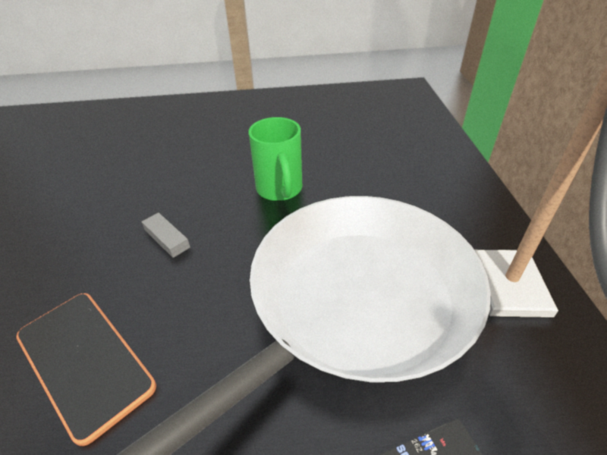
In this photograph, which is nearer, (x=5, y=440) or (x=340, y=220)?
(x=5, y=440)

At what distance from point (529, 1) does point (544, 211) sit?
1.374 m

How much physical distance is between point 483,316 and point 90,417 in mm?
361

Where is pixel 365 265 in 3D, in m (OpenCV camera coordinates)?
(0.072, 0.045, 0.483)

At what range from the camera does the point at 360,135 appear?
0.699m

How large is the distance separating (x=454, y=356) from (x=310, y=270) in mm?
185

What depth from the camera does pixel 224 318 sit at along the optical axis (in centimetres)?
43.9

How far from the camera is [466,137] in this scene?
686 mm

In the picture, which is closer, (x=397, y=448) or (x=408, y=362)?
(x=397, y=448)

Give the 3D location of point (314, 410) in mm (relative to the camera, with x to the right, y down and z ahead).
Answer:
(10, 163, 366)

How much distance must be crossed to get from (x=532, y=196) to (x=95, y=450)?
34.96 inches

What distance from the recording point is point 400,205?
499 millimetres

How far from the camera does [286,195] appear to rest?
53.4 cm

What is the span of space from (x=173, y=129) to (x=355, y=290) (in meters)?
0.465

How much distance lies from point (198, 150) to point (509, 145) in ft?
2.305

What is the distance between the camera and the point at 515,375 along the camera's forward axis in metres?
0.385

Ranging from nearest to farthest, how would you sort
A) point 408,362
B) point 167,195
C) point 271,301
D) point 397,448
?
1. point 397,448
2. point 408,362
3. point 271,301
4. point 167,195

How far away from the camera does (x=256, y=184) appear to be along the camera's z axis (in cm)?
58.8

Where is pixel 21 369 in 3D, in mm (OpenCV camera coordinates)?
(-274, 138, 402)

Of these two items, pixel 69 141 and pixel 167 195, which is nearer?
pixel 167 195

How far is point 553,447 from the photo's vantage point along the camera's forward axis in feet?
1.116

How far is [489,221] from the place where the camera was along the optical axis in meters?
0.539

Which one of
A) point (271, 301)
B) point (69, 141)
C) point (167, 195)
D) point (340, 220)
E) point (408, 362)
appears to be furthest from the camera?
point (69, 141)
